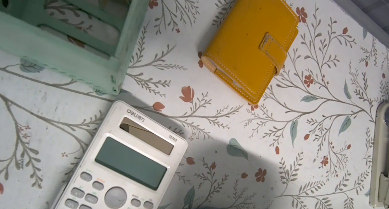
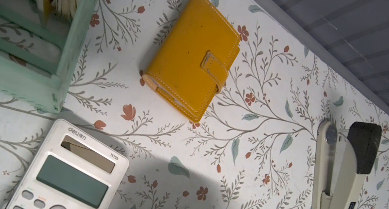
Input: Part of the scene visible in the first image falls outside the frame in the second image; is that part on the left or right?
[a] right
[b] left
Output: [b]
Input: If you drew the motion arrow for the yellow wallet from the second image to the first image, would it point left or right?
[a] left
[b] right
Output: [b]
